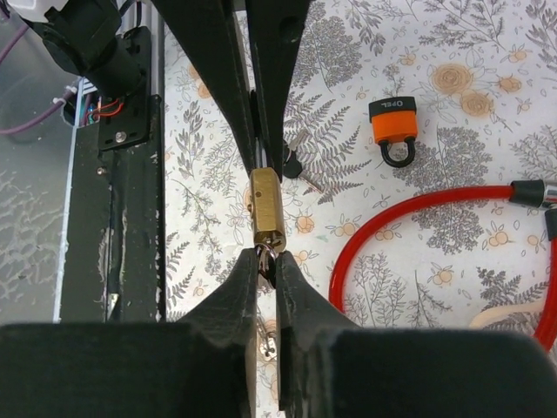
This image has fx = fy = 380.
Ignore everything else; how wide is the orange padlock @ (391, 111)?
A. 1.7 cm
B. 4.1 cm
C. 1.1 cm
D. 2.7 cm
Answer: B
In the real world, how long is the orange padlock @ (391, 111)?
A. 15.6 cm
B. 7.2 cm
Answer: B
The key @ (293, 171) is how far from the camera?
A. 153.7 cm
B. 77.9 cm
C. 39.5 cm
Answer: C
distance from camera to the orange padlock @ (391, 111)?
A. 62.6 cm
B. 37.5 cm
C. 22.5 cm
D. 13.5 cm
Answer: B
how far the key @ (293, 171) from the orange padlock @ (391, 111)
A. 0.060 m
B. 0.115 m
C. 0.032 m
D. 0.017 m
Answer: B
